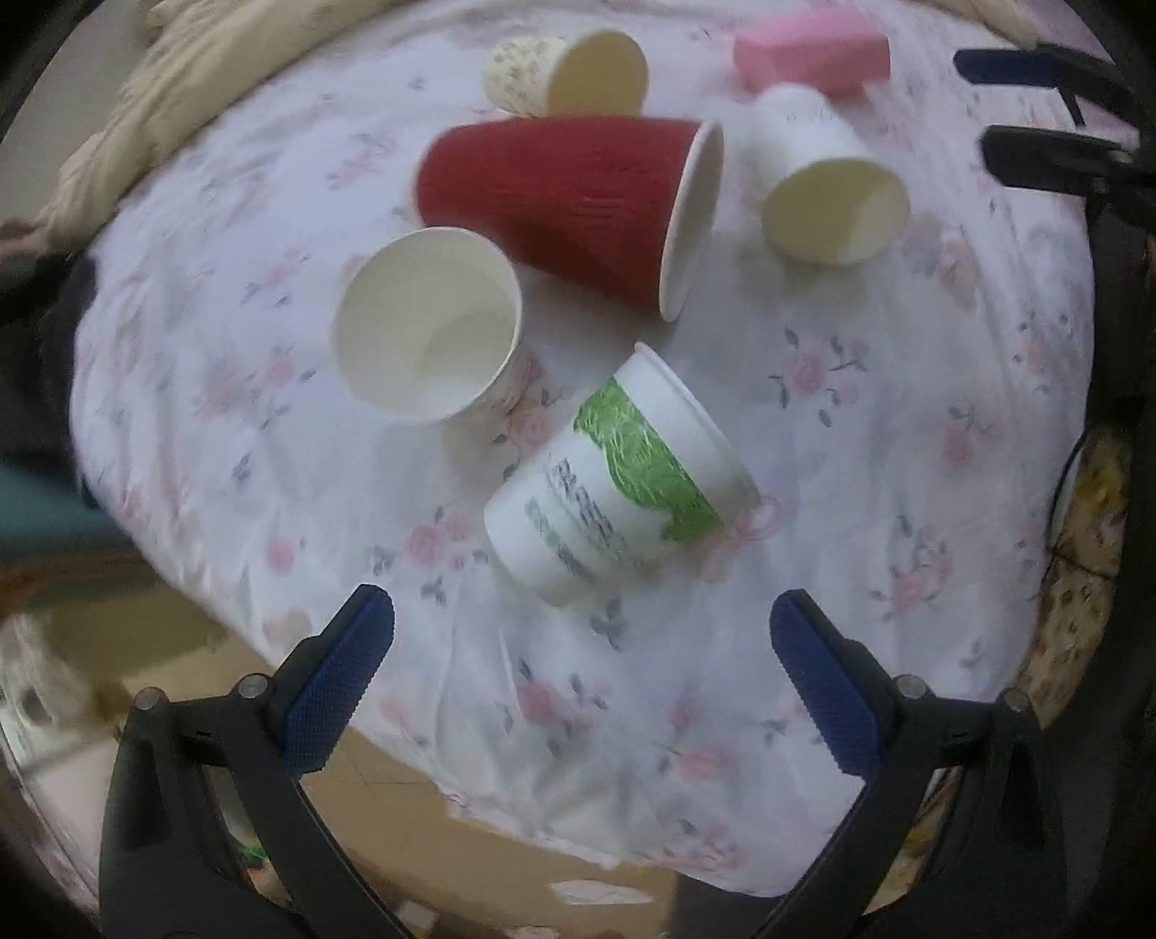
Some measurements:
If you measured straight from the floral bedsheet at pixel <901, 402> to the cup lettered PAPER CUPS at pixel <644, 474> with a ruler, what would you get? Approx. 152 mm.
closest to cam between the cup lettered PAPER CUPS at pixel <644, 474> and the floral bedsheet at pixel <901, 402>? The cup lettered PAPER CUPS.
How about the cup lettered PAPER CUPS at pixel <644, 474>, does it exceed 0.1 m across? No.
